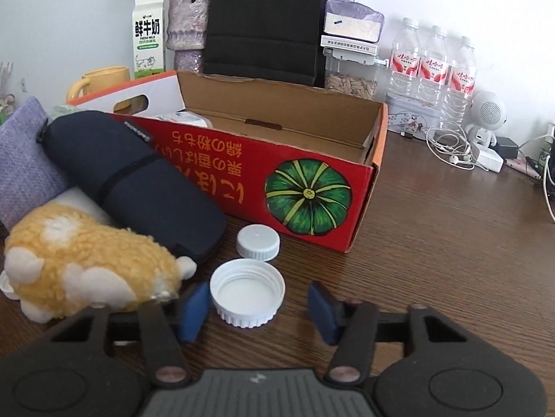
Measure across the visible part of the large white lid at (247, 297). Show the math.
True size: about 3.9 cm
Opposite edges: (247, 259), (247, 327)
Size in pixels = 327 - 259 = 68 px
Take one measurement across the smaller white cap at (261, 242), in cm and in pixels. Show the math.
True size: about 2.9 cm
Opposite edges: (237, 240), (279, 244)
Size in pixels = sqrt((279 - 237)^2 + (244 - 240)^2) = 42 px
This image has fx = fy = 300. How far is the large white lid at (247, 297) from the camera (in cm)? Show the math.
Depth = focal length * true size / size in pixels = 300 * 3.9 / 68 = 17.2 cm
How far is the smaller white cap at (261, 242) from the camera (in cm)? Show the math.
Depth = focal length * true size / size in pixels = 300 * 2.9 / 42 = 20.7 cm
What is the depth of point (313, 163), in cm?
18.0
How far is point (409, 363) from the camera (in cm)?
5.5
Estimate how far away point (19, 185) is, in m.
0.126
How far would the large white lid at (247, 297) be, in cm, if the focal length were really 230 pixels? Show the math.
Depth = focal length * true size / size in pixels = 230 * 3.9 / 68 = 13.2 cm
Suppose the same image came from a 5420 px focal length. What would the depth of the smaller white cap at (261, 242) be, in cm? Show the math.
Depth = focal length * true size / size in pixels = 5420 * 2.9 / 42 = 374.2 cm
